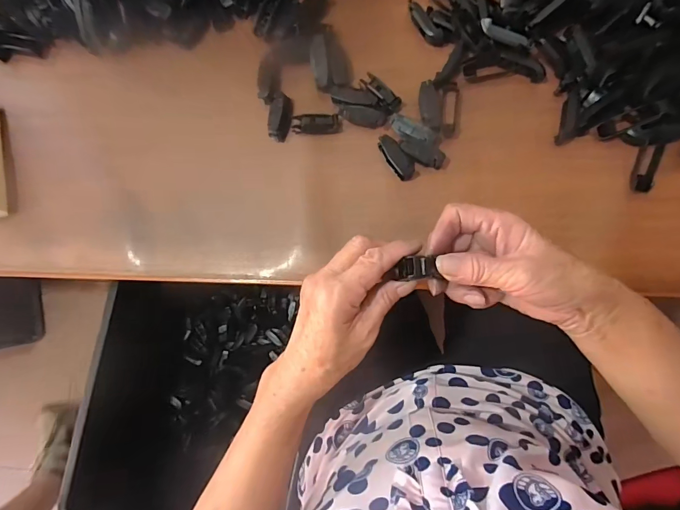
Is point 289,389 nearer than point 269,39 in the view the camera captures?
Yes

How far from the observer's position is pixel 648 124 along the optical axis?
0.356m

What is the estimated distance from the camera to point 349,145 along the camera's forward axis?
0.407 m

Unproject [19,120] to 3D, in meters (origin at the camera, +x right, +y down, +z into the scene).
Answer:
(-0.375, -0.157, 0.457)

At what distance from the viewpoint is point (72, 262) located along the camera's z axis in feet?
1.445

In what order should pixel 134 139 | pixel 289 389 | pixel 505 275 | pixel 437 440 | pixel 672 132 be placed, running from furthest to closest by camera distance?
pixel 134 139, pixel 672 132, pixel 437 440, pixel 289 389, pixel 505 275

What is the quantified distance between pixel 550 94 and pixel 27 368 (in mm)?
1398

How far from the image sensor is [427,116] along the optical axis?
15.33 inches

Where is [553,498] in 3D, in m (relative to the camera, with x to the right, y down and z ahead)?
(0.142, 0.161, 0.256)

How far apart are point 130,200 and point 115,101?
11.9cm

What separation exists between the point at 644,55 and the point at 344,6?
0.293m

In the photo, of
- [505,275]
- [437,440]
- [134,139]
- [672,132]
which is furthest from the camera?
[134,139]

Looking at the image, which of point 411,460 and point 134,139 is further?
point 134,139

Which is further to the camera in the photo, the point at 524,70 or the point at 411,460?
the point at 524,70

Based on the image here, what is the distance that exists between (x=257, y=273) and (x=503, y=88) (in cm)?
31.9

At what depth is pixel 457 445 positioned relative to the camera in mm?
322

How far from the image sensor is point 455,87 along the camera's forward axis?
40.0cm

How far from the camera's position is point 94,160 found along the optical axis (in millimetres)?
444

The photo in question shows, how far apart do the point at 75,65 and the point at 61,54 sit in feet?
0.088

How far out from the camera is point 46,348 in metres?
1.115

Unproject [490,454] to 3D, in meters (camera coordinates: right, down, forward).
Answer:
(0.123, 0.163, 0.317)

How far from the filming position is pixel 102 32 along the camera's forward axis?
0.429 metres

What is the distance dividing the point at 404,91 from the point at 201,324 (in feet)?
2.554
